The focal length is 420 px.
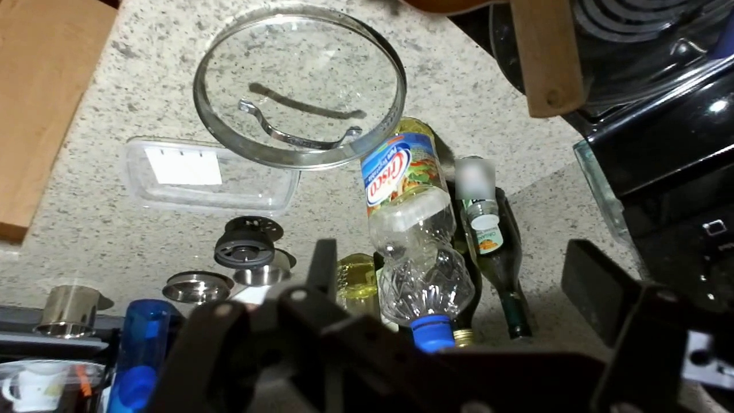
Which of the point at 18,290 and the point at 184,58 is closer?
the point at 184,58

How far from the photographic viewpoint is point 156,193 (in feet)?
2.015

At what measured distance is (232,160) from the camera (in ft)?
1.869

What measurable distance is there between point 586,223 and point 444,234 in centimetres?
27.3

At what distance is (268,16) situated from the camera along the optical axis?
38.9cm

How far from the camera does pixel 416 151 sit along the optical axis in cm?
50.0

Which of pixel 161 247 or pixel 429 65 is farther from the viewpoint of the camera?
pixel 161 247

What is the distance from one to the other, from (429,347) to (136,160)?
43.5 centimetres

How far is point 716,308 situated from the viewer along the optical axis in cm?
38.3

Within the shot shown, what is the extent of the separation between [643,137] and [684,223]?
120 millimetres

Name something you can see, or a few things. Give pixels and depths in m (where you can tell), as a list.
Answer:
- clear plastic box (206,178)
- wooden spoon (547,63)
- clear plastic bottle (421,230)
- small jar (482,211): 0.582 m
- blue bottle (140,344): 0.953 m
- dark green bottle (504,270): 0.644 m

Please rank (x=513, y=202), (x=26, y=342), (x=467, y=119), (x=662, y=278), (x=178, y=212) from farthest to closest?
(x=26, y=342), (x=513, y=202), (x=178, y=212), (x=467, y=119), (x=662, y=278)

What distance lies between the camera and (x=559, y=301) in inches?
24.21

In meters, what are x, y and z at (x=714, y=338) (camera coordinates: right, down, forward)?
(0.090, 0.034, 0.110)

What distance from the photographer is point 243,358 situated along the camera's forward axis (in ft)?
0.347

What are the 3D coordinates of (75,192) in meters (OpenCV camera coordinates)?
(-0.416, -0.021, 0.595)

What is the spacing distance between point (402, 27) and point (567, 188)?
390 millimetres

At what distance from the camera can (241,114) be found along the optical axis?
1.633 feet
